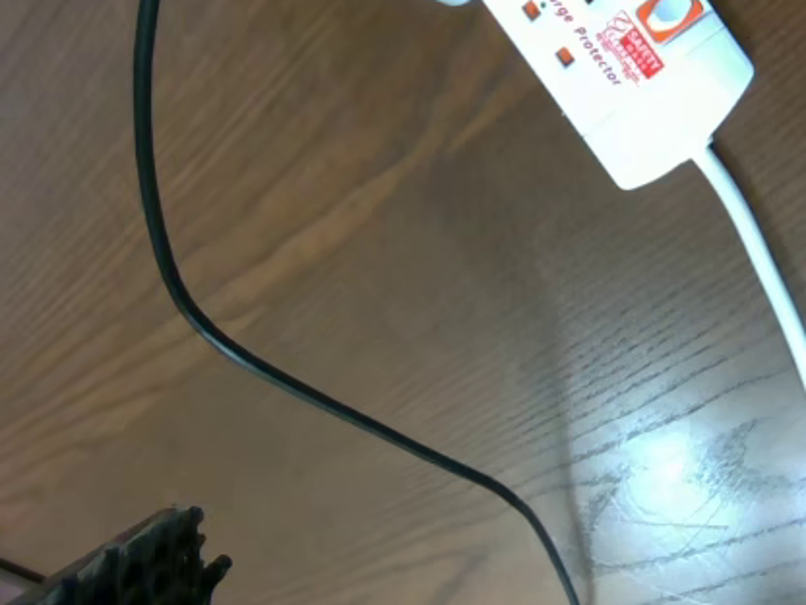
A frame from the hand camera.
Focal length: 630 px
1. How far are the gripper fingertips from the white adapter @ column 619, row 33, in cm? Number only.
20.4
